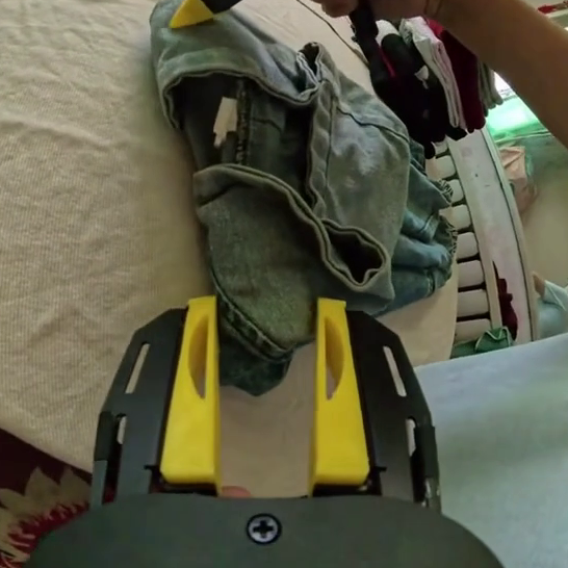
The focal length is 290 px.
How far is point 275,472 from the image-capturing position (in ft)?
0.729

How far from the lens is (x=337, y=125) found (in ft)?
0.910

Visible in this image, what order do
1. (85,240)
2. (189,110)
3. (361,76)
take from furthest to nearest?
(361,76) > (189,110) > (85,240)

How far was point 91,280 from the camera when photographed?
0.507ft

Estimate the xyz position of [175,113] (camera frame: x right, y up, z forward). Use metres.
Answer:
(-0.086, 0.140, 0.206)

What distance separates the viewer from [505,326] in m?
1.266

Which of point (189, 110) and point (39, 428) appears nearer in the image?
point (39, 428)

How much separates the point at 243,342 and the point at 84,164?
0.526ft

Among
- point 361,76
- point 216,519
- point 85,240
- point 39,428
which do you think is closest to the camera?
point 216,519

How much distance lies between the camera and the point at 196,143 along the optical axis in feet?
0.688

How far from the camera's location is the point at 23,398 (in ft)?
0.366

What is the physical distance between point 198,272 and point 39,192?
0.124m

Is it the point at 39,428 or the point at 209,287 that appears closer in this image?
the point at 39,428

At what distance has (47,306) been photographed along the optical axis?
0.133 metres

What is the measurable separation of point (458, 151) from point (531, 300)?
883 mm

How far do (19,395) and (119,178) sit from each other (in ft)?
0.503

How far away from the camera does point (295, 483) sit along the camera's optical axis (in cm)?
23.4

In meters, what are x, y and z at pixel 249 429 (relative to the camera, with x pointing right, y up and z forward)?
(-0.027, -0.116, 0.216)

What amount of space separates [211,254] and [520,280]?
166.9 cm

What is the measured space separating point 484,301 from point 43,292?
1684 mm

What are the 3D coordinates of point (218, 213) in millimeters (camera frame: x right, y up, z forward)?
(-42, 46, 184)

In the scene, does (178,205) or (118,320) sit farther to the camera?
(178,205)

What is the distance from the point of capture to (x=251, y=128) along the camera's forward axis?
20.8 centimetres
